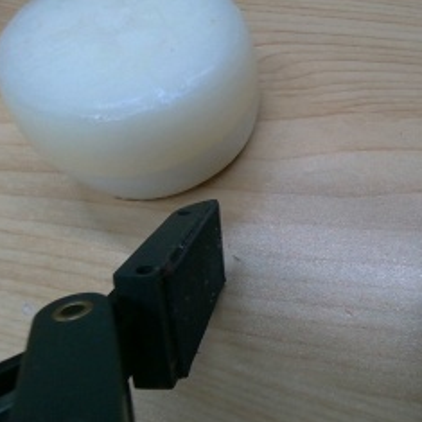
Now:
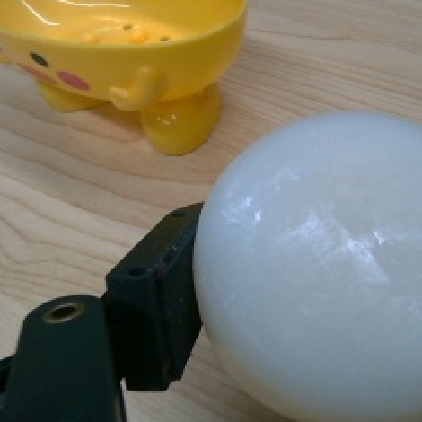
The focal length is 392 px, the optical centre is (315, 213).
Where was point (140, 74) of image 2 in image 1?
out of view
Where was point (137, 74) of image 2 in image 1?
out of view
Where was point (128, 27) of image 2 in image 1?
out of view
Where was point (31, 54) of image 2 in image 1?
out of view
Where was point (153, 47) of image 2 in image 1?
out of view
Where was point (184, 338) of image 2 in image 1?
on the gripper
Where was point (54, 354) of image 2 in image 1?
on the gripper
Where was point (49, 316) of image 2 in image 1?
on the gripper
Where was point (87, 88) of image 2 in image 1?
out of view
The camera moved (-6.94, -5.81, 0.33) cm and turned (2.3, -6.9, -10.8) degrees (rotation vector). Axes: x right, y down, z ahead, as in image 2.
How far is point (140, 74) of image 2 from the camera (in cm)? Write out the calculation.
In image 1: out of view, so can't triangulate
Depth by eye ≈ 12.4 cm
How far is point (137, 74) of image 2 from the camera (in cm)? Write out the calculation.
In image 1: out of view, so can't triangulate
Depth by eye ≈ 12.4 cm
